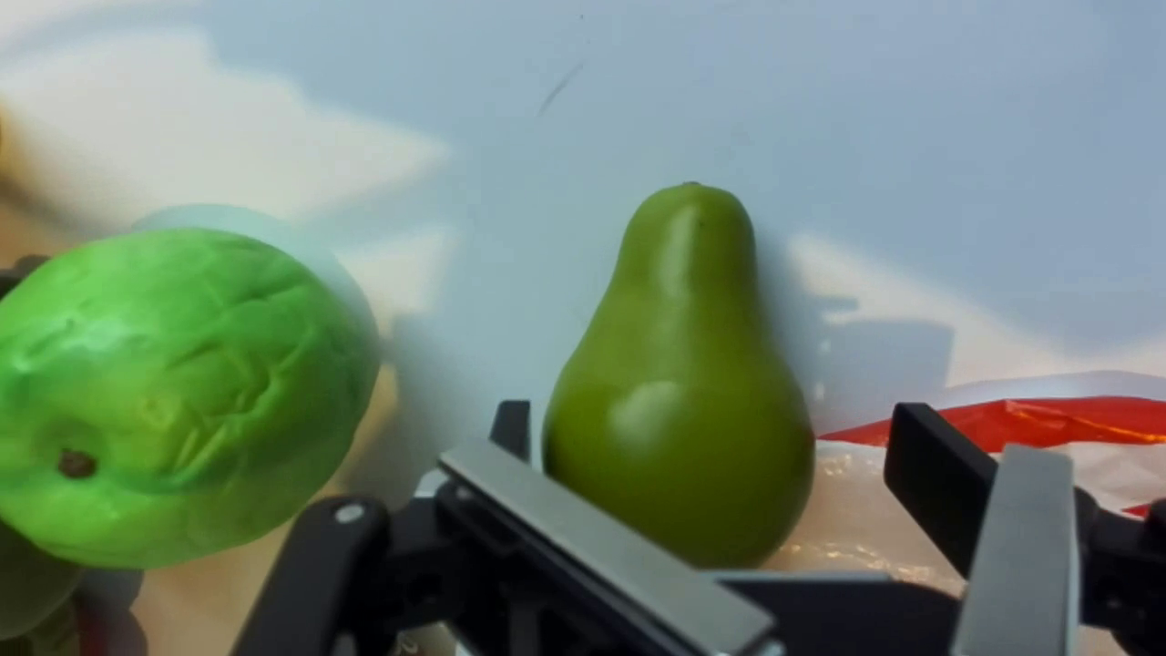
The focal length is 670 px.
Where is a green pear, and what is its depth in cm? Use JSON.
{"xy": [679, 392], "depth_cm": 13.7}
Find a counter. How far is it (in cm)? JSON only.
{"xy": [820, 108], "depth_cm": 17.2}
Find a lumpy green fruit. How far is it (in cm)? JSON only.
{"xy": [183, 383], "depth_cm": 13.1}
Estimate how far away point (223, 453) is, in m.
0.136
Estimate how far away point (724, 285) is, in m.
0.148
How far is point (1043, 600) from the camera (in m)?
0.079
